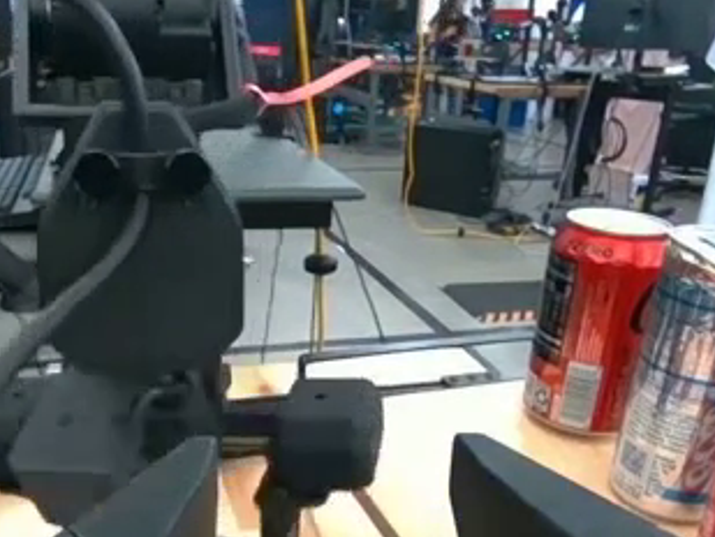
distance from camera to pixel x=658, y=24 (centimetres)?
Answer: Looks like 388.1 cm.
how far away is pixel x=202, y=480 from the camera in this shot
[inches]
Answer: Looks like 3.4 in.
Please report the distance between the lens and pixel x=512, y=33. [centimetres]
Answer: 514.7 cm.
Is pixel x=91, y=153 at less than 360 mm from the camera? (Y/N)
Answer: Y
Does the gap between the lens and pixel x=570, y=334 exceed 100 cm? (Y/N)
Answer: N
